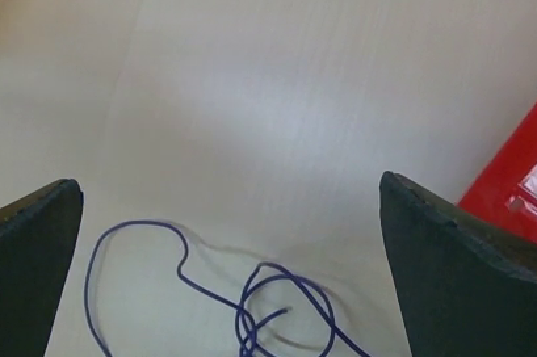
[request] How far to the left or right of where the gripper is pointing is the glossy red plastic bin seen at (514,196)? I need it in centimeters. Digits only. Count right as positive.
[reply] 8.9
